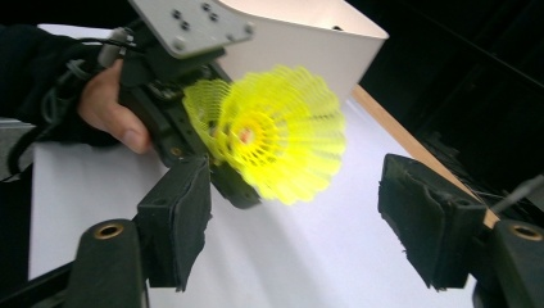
(1) The point at (289,181) is how far from the shuttlecocks seen at (282,135)?
Solution: My estimate is 28 millimetres.
(2) Of the point at (78,179) and the shuttlecocks seen at (282,135), which has the smaller depth?
Solution: It looks like the shuttlecocks seen at (282,135) is nearer.
(3) Which one is more in the foreground, the point at (411,26) or the point at (395,262)?
Solution: The point at (395,262) is the nearer one.
(4) Looking at this photo, is the point at (150,245) farther from the camera than the point at (41,142)? Yes or no?
Solution: no
(5) Report the point-to-point distance between the point at (411,26) and the point at (176,281).
Solution: Straight line: 1666 millimetres.
(6) At what distance from the camera does the point at (289,181) appear?
Solution: Estimated at 158 millimetres.
(7) The point at (176,281) is how far from the camera?
Solution: Looks like 70 millimetres.
